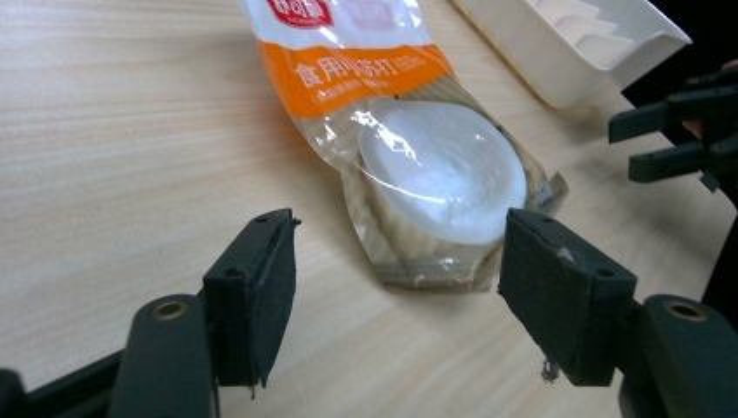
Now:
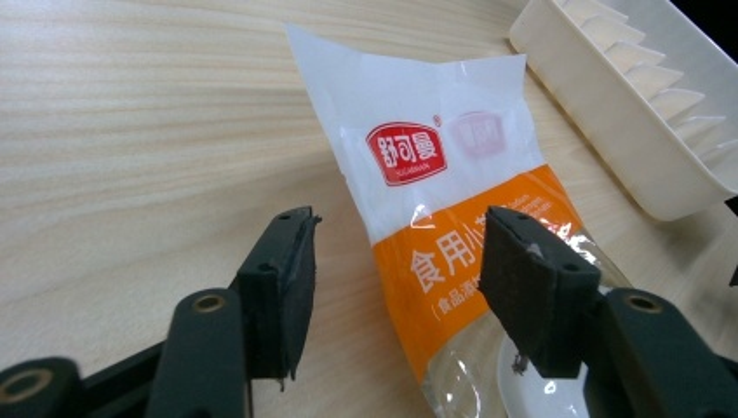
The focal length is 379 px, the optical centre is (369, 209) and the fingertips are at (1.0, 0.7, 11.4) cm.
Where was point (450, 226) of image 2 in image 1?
[329, 55]
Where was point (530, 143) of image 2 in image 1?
[418, 28]
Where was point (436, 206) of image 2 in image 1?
[321, 45]
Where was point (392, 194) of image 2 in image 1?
[283, 27]
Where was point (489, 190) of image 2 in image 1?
[375, 49]
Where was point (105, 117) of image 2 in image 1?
out of view
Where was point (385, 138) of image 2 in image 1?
out of view
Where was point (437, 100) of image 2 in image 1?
out of view
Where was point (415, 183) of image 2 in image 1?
[304, 30]
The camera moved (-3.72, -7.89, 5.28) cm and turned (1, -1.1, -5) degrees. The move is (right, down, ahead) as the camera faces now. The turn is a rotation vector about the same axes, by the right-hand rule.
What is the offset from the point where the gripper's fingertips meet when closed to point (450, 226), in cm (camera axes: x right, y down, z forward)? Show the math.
Match in image 1: (329, 55)
Lens distortion: small
Corrected for the turn = (329, 55) rotated by (-1, 1.1, 5) degrees = (350, 60)
Disparity in y = 60 - 226 = -166 px
Pixels from centre = 60 - 209 = -149 px
Depth = (focal length * move down - pixels from centre * move ahead) / disparity = (379 * (-7.89) - (-149) * 5.28) / (-166) = (-2990.31 - (-786.72)) / (-166) = -2203.59 / (-166) = 13.3 cm
Right of the camera = (x - centre x) * depth / focal length = (450 - 369) * 13.3 / 379 = 2.8 cm
Down from the camera = (y - centre y) * depth / focal length = (226 - 209) * 13.3 / 379 = 0.6 cm
From the fingertips = (right, down, depth) - fingertips = (2.8, 0.6, 13.3) - (1.0, 0.7, 11.4) = (1.8, -0.1, 1.9) cm
Is that point where the fingertips would close? no
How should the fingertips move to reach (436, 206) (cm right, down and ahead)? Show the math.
Match in image 1: (321, 45)
Lens distortion: small
Corrected for the turn = (321, 45) rotated by (-1, 1.1, 5) degrees = (343, 50)
Disparity in y = 50 - 206 = -156 px
Pixels from centre = 50 - 209 = -159 px
Depth = (focal length * move down - pixels from centre * move ahead) / disparity = (379 * (-7.89) - (-159) * 5.28) / (-156) = (-2990.31 - (-839.52)) / (-156) = -2150.79 / (-156) = 13.8 cm
Right of the camera = (x - centre x) * depth / focal length = (436 - 369) * 13.8 / 379 = 2.4 cm
Down from the camera = (y - centre y) * depth / focal length = (206 - 209) * 13.8 / 379 = -0.1 cm
From the fingertips = (right, down, depth) - fingertips = (2.4, -0.1, 13.8) - (1.0, 0.7, 11.4) = (1.4, -0.8, 2.4) cm
Is that point where the fingertips would close? no
